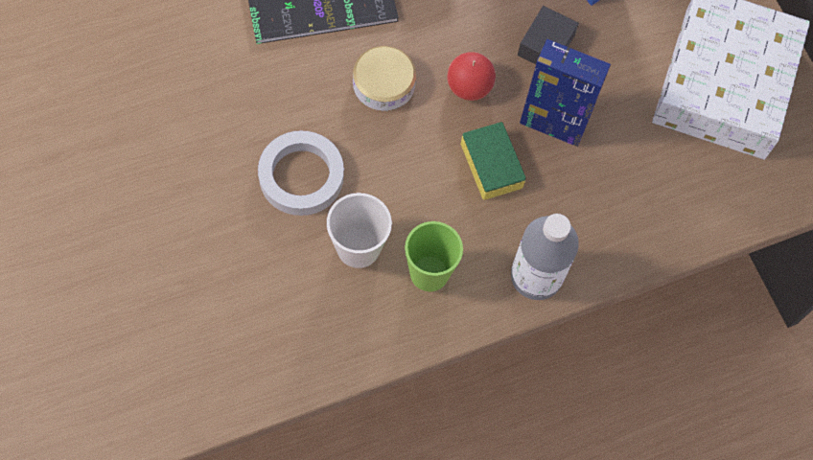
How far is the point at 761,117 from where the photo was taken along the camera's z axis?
1.62m

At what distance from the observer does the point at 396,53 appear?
1.67 meters

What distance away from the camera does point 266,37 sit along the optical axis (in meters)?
1.70

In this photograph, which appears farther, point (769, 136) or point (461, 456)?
point (461, 456)

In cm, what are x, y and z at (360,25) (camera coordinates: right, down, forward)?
(-6.5, -28.5, 171.5)

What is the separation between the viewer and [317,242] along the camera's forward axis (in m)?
1.60

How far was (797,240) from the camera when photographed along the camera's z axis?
6.997 ft

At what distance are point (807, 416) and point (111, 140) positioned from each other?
1.34 m

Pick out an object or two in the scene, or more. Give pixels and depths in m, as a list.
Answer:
- box (563, 92): 1.556 m
- cup (432, 254): 1.585 m

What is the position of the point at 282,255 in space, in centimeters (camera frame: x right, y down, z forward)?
(-16.0, 3.3, 158.7)

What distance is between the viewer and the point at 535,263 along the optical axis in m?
1.47

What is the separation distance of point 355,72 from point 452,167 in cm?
18.3

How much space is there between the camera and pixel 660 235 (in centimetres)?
162.1

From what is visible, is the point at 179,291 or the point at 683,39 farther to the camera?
the point at 683,39

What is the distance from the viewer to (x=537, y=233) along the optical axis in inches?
57.55

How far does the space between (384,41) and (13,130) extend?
51.3cm

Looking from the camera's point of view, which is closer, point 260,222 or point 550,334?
point 260,222

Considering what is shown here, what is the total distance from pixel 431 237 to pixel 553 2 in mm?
427
